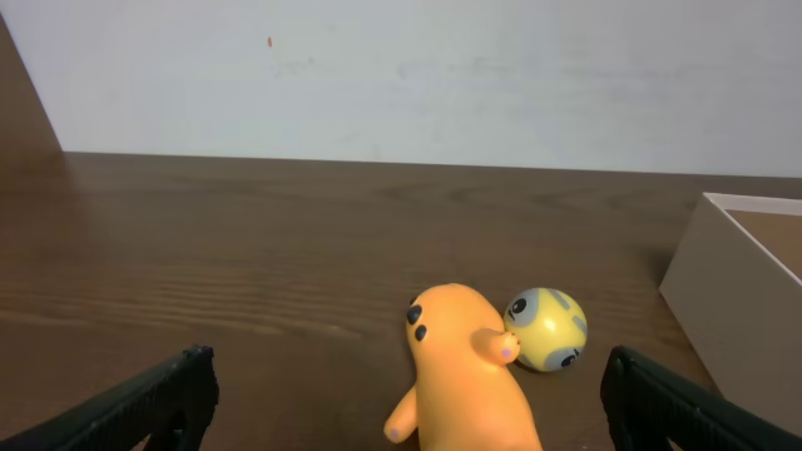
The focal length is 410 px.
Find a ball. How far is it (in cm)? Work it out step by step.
Location: (544, 315)
Edge pixels: (531, 289), (564, 367)
Apparent span = sqrt((564 - 531)**2 + (367 - 289)**2) = 85 px
Actual span ~ 5.6 cm
Distance from the camera = focal length * actual span / apparent span = 410 * 5.6 / 85 = 27.0 cm
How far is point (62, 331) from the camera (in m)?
0.32
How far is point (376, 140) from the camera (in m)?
0.60
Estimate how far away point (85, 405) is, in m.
0.07
